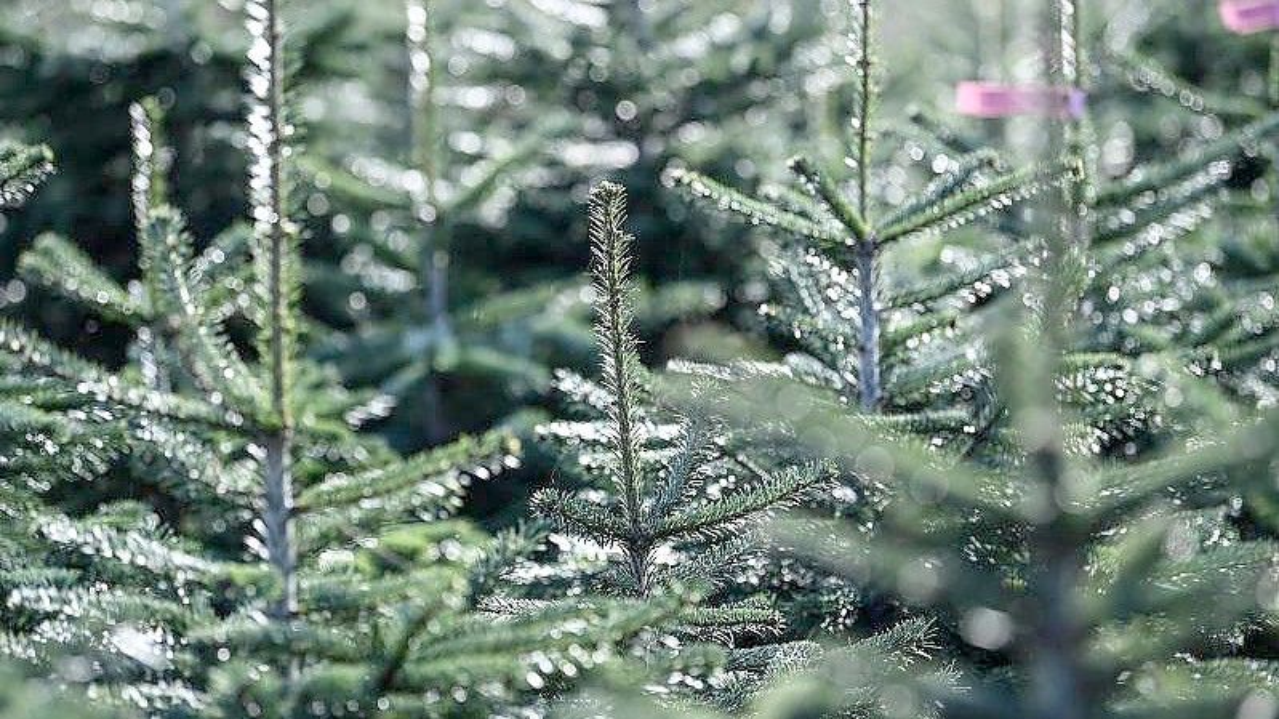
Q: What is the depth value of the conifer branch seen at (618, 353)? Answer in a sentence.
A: The depth at the conifer branch seen at (618, 353) is 1.70 m.
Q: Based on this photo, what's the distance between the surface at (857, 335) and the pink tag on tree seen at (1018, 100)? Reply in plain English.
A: Straight-line distance, the surface at (857, 335) to the pink tag on tree seen at (1018, 100): 0.31 m.
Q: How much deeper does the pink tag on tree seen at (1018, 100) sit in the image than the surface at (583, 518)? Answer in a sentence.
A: The pink tag on tree seen at (1018, 100) sits deeper in the scene than the surface at (583, 518), by 0.35 m.
